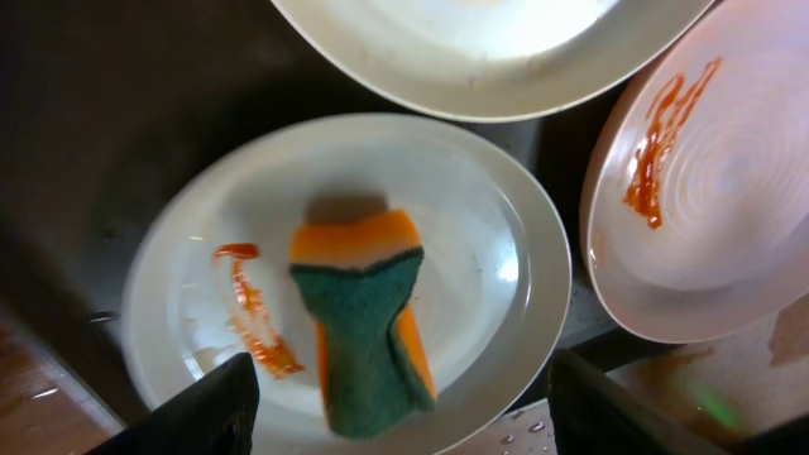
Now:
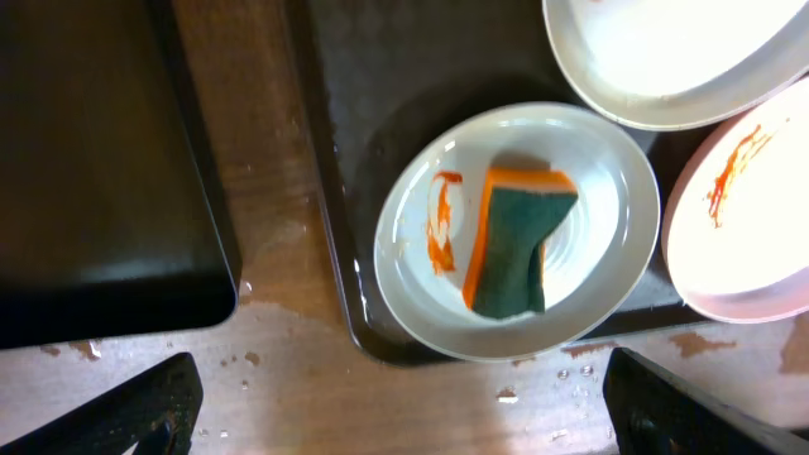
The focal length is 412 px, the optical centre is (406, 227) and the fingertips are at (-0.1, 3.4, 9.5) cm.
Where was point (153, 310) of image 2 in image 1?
out of view
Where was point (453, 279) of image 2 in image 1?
[305, 380]
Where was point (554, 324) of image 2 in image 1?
[458, 408]
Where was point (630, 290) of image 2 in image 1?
[555, 342]
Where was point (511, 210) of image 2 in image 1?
[324, 301]
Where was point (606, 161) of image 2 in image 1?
[471, 175]
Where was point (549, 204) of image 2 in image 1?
[376, 280]
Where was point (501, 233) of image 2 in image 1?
[328, 330]
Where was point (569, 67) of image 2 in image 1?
[350, 57]
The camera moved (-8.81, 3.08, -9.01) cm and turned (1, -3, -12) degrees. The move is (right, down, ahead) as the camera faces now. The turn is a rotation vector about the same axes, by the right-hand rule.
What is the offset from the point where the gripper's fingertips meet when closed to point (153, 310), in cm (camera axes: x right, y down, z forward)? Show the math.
Same point in image 1: out of view, so can't triangulate
Depth ≈ 27.9 cm
Right of the camera ≈ -17.3 cm
Down from the camera ≈ 5.6 cm
From the fingertips = (right, down, depth) - fingertips = (-17.3, 5.6, 27.9) - (-0.1, 3.4, 9.5) = (-17.2, 2.2, 18.4) cm
Between the fingers? no
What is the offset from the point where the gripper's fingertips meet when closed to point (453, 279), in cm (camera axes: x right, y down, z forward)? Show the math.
Same point in image 1: (305, 380)
Lens distortion: small
With the camera's turn undone = (305, 380) rotated by (-1, 3, 12) degrees = (297, 364)
Disparity in x = 297 - 453 = -156 px
Pixels from centre = 297 - 406 = -109 px
Depth = (focal length * move right - pixels from centre * move ahead) / disparity = (412 * (-8.81) - (-109) * (-9.01)) / (-156) = (-3629.72 - 982.09) / (-156) = -4611.81 / (-156) = 29.6 cm
Right of the camera = (x - centre x) * depth / focal length = (453 - 406) * 29.6 / 412 = 3.4 cm
Down from the camera = (y - centre y) * depth / focal length = (279 - 227) * 29.6 / 412 = 3.7 cm
From the fingertips = (right, down, depth) - fingertips = (3.4, 3.7, 29.6) - (-0.1, 3.4, 9.5) = (3.5, 0.3, 20.1) cm
Between the fingers? no
